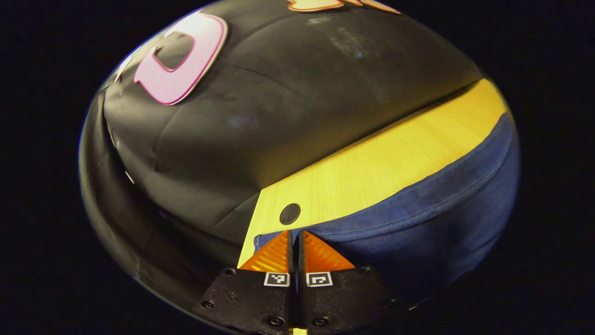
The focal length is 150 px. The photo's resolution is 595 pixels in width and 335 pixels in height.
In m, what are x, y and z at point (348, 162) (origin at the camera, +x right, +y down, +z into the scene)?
(0.103, -0.020, 0.286)

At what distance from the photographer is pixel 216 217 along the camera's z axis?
1.536 feet

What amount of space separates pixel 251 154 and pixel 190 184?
10.49 inches

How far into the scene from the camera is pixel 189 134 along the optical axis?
27.0 centimetres

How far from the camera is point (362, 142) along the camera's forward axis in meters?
0.29

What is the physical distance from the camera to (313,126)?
264 millimetres

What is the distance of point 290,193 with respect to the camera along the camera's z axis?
0.34 meters

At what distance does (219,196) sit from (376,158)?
0.45 m

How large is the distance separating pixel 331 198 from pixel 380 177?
95 millimetres

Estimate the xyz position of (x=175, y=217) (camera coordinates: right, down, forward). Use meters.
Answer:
(-0.513, 0.223, 0.439)

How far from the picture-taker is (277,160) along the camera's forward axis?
32.9cm

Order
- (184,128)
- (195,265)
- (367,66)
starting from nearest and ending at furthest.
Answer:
1. (367,66)
2. (184,128)
3. (195,265)

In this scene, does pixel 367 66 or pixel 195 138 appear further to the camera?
pixel 195 138

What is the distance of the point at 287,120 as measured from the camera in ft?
0.84

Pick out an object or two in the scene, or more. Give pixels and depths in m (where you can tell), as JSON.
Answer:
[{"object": "yellow wooden table", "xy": [372, 167], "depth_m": 0.239}, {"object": "blue jeans", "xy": [432, 218]}]

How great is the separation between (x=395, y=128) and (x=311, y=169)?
0.722 ft

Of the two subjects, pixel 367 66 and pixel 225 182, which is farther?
pixel 225 182

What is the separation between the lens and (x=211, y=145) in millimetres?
296
